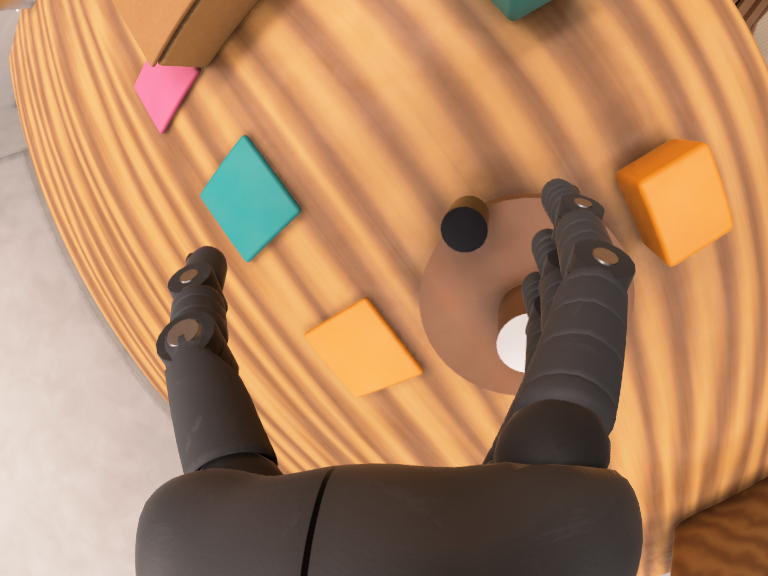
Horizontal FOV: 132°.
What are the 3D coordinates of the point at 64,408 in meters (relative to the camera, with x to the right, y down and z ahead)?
(-2.860, 1.079, 1.871)

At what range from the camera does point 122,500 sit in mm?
1906

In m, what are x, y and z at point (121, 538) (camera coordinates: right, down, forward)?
(-2.312, 2.207, 1.686)

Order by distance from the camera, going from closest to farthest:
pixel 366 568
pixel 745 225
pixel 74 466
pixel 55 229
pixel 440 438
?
1. pixel 366 568
2. pixel 745 225
3. pixel 440 438
4. pixel 74 466
5. pixel 55 229

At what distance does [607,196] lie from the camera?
19.0 centimetres

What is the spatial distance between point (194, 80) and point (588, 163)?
347 millimetres

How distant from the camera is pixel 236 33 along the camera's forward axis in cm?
21.5

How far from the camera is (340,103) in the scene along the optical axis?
0.22 m

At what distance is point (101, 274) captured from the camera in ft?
1.52

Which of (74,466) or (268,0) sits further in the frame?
(74,466)

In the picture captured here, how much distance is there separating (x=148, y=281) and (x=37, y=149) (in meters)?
0.54

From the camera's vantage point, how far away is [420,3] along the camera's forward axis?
0.17m

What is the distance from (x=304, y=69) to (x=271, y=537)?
27.8 centimetres

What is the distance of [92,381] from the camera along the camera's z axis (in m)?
2.22

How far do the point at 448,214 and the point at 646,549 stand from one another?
2.339 feet

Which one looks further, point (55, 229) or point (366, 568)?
point (55, 229)

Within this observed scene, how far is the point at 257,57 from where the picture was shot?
222mm

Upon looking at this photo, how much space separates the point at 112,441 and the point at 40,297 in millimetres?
1573

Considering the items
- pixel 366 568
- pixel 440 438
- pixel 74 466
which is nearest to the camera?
pixel 366 568

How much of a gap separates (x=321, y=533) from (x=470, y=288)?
0.21m

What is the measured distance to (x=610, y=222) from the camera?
19.7 centimetres

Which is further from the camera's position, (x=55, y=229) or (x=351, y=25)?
(x=55, y=229)

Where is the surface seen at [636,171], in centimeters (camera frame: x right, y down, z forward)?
(15.3, -7.1, 15.4)
